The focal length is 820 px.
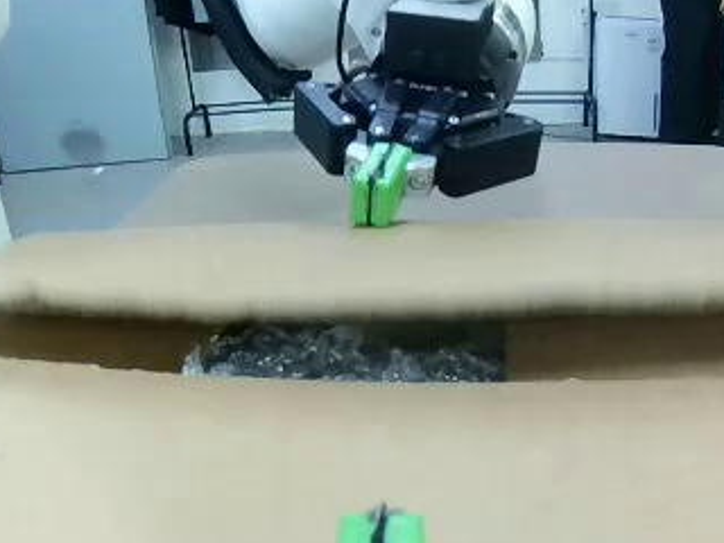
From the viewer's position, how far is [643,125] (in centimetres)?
369.7

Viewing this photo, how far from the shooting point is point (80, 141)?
396.9 centimetres

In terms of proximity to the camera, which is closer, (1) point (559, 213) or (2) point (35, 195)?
(1) point (559, 213)

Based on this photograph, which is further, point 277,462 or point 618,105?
point 618,105

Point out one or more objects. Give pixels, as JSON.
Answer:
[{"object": "dark crinkled film", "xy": [335, 354]}]

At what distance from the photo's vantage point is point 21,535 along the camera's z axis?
179mm

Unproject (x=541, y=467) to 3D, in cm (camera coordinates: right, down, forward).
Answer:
(4.5, 4.8, 19.4)

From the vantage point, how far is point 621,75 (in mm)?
3643

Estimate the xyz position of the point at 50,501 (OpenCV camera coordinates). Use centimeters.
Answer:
(-8.0, 5.8, 19.1)

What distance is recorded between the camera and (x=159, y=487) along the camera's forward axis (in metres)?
0.195

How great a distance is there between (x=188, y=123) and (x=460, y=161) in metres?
3.994

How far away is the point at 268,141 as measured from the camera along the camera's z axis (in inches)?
161.40

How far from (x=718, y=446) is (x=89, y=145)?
413.3 centimetres

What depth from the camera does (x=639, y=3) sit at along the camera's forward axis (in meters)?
3.623

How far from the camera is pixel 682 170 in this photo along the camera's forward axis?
2.345ft

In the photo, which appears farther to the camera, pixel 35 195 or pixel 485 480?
pixel 35 195

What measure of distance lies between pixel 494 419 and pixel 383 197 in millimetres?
138
